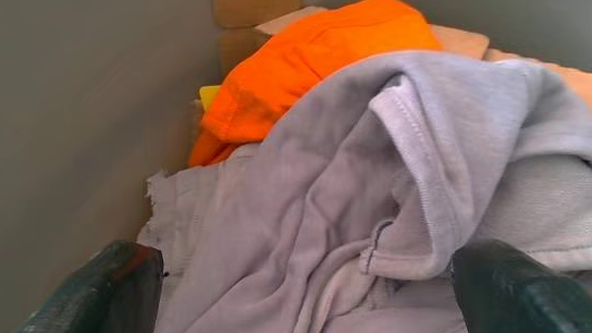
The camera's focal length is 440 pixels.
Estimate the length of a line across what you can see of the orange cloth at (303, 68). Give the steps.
True size ≈ 12.3 cm
Edge pixels: (203, 119), (417, 11)
Size in the image = √((417 - 203)² + (119 - 11)²) = 240 px
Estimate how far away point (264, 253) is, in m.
0.222
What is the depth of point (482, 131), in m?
0.150
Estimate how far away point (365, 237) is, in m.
0.215
